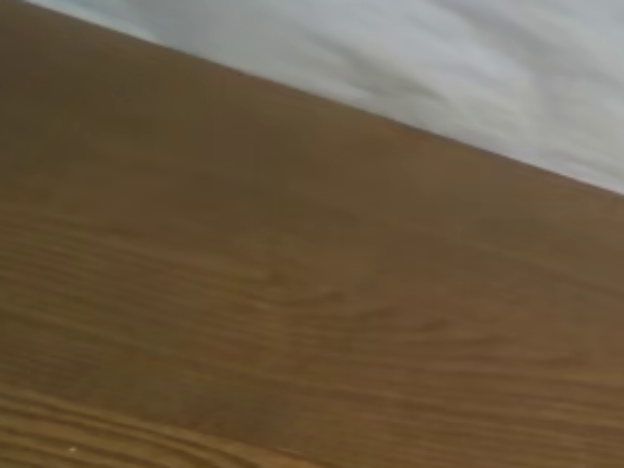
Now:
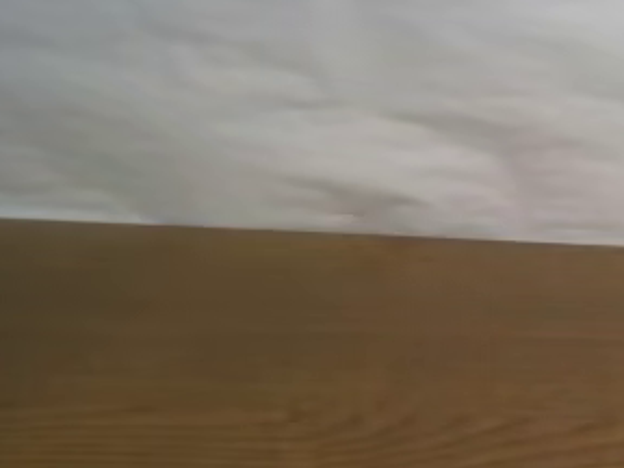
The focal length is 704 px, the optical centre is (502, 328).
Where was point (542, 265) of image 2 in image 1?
[546, 194]
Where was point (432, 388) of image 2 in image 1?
[417, 287]
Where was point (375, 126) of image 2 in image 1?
[416, 6]
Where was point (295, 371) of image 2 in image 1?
[284, 235]
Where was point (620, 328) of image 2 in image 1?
[609, 275]
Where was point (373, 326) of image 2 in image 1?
[369, 210]
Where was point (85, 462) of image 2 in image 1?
[55, 271]
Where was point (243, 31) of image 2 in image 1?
out of view
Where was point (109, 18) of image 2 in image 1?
out of view
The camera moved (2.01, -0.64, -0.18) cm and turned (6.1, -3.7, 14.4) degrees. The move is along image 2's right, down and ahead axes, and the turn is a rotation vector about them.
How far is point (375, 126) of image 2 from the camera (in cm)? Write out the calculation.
Same point in image 1: (416, 6)
Lens distortion: small
Corrected for the turn = (416, 6) rotated by (-6.1, 3.7, -14.4) degrees = (399, 118)
Parallax in x = 399 - 375 = 24 px
Pixels from centre = 399 - 502 = -103 px
Depth = (focal length × move right - pixels from centre × move ahead) / parallax = (704 × 2.01 - (-103) × (-0.18)) / 24 = (1415.04 - 18.54) / 24 = 1396.5 / 24 = 58.2 cm
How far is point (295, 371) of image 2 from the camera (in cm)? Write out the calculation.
Same point in image 1: (284, 235)
Lens distortion: small
Corrected for the turn = (284, 235) rotated by (-6.1, 3.7, -14.4) degrees = (327, 361)
Parallax in x = 327 - 295 = 32 px
Pixels from centre = 327 - 502 = -175 px
Depth = (focal length × move right - pixels from centre × move ahead) / parallax = (704 × 2.01 - (-175) × (-0.18)) / 32 = (1415.04 - 31.5) / 32 = 1383.54 / 32 = 43.2 cm
